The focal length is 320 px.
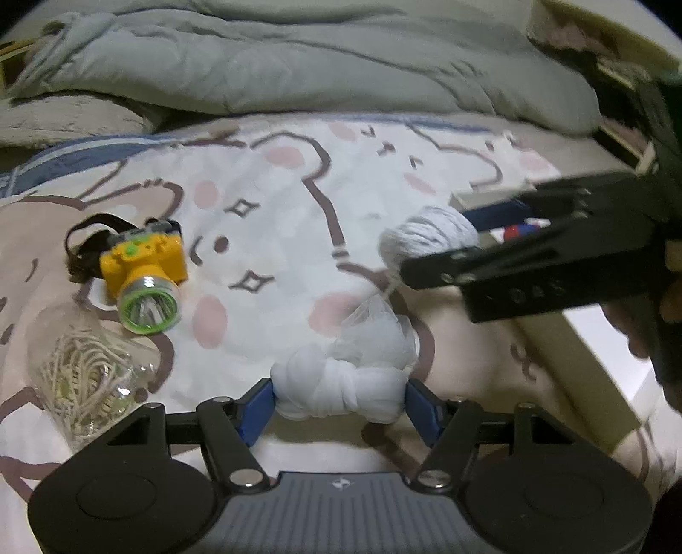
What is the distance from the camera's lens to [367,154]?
37.8 centimetres

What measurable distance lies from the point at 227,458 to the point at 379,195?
1.061 ft

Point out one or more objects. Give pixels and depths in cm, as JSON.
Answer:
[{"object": "knotted white cloth", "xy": [337, 390], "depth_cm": 14.0}]

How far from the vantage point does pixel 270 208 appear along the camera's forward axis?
0.305 metres

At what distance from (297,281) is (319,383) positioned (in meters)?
0.129

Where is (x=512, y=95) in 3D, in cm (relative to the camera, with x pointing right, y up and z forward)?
(49.2, 61.8, 65.5)

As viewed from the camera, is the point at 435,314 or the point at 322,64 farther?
the point at 322,64

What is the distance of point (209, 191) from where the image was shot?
1.020 ft

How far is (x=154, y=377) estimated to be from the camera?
18.6 cm

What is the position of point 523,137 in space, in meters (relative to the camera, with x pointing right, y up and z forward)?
(0.482, 0.462, 0.647)

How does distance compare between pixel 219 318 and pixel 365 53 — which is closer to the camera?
pixel 219 318

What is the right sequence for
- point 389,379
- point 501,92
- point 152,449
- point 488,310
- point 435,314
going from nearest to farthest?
point 152,449, point 488,310, point 389,379, point 435,314, point 501,92

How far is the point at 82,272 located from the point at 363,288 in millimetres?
254

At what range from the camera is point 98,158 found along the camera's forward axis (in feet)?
1.022

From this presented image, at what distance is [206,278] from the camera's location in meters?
0.249

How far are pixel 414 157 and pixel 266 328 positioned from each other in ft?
1.087

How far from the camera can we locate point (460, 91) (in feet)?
2.012

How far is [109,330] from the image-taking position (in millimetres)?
192
